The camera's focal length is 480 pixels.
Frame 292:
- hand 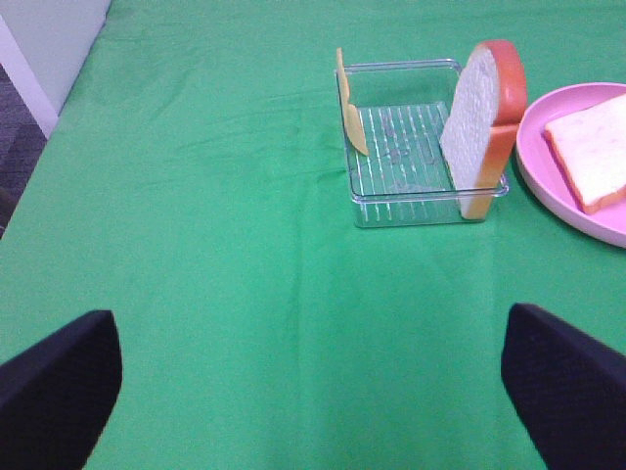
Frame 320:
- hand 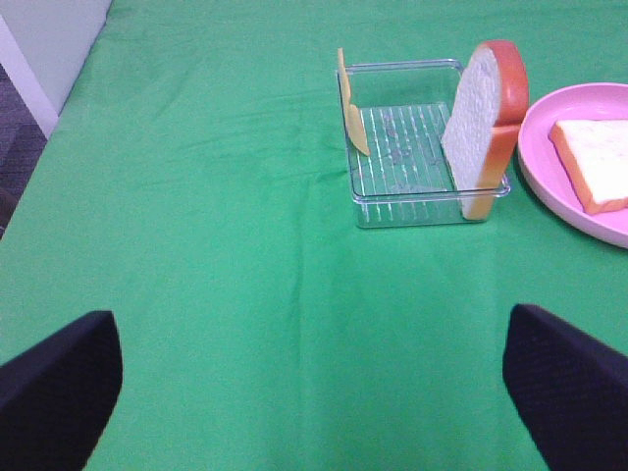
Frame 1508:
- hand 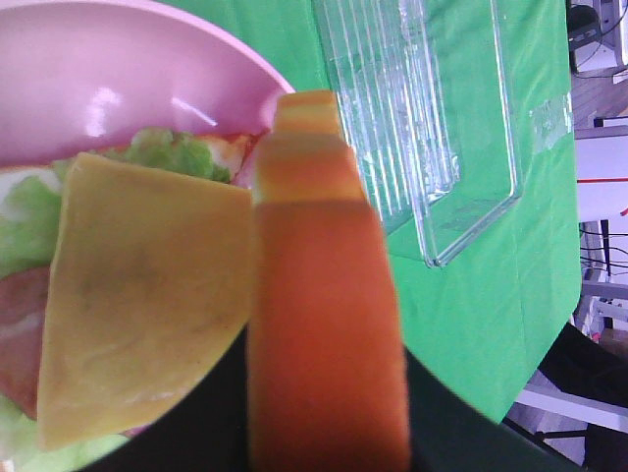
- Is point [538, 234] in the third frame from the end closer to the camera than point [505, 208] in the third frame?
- No
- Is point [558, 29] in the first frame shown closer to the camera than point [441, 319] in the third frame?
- No
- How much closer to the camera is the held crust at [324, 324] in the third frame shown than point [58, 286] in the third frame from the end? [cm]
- 35.5 centimetres
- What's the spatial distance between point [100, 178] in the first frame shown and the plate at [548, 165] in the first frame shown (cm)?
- 45.1 centimetres
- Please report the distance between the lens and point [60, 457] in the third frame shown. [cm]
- 14.3 centimetres
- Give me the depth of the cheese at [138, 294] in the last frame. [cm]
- 15.2 centimetres
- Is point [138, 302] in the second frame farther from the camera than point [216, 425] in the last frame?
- Yes
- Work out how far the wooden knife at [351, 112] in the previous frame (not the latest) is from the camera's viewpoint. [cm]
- 47.7 centimetres
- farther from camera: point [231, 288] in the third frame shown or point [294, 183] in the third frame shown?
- Point [231, 288] in the third frame shown
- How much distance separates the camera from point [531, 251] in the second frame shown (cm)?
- 42.3 centimetres
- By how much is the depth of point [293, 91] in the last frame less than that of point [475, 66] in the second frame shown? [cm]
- 20.2 centimetres
